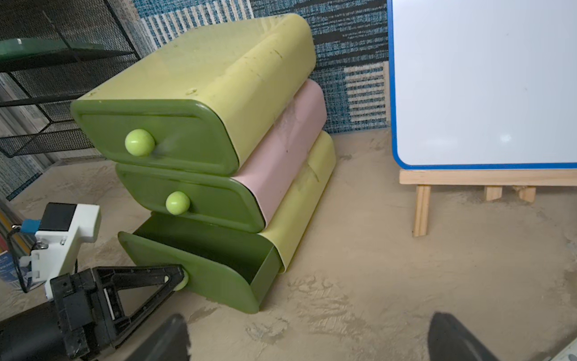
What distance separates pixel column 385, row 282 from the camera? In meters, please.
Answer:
0.337 m
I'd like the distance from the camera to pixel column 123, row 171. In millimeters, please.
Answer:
366 mm
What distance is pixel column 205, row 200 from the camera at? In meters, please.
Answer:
0.332 m
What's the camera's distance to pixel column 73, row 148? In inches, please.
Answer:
26.1 in
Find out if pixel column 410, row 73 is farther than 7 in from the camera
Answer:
yes
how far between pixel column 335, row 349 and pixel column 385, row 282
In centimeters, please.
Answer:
8.5 cm
